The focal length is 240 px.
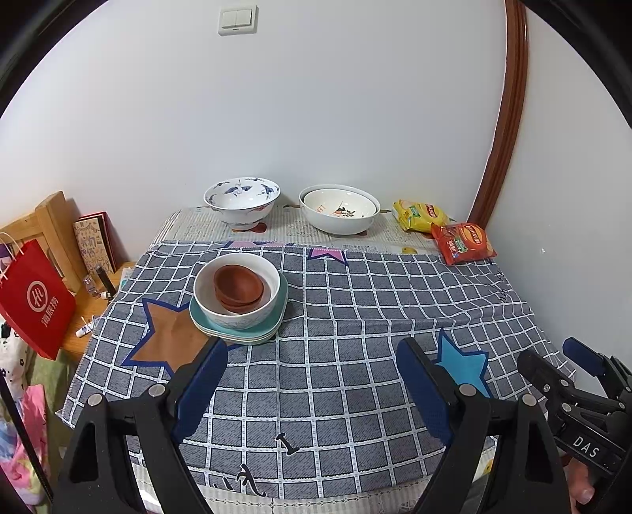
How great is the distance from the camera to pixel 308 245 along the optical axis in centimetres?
49.5

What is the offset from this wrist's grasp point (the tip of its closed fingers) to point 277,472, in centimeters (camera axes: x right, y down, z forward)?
(-3.9, 18.4, 7.2)

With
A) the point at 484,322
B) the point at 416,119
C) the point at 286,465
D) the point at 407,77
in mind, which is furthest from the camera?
the point at 416,119

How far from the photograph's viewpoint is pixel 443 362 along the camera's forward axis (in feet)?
1.07

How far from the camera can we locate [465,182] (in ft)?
2.13

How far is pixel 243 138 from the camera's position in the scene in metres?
0.53

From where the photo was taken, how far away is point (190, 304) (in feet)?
1.06

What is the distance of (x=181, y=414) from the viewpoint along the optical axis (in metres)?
0.06

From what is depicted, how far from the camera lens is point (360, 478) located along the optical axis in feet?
0.66

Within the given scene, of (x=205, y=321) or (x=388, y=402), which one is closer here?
(x=388, y=402)

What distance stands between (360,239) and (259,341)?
346 mm

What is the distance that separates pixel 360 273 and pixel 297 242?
15.3 centimetres

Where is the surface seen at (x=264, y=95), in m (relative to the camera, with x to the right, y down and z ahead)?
(-0.113, -0.431, 0.459)

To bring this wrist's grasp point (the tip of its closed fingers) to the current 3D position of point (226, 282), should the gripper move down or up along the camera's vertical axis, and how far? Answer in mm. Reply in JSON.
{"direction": "up", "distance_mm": 24}

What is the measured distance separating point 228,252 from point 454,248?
494 mm

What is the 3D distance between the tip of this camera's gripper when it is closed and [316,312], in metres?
0.25

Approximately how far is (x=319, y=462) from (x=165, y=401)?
0.23 m

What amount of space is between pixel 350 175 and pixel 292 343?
0.49 metres

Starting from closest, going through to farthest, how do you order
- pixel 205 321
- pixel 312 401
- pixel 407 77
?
pixel 312 401, pixel 205 321, pixel 407 77

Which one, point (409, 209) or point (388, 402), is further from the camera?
point (409, 209)

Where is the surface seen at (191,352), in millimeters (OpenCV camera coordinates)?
(-172, 110, 306)

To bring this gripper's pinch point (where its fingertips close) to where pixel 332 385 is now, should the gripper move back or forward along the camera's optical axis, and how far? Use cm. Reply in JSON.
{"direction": "forward", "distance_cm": 16.5}

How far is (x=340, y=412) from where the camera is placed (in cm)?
26.7

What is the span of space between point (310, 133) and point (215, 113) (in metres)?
0.25

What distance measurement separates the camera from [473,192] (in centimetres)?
67.4

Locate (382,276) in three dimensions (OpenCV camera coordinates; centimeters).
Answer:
(13.8, 0.3, 46.1)

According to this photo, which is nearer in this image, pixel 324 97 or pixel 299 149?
pixel 324 97
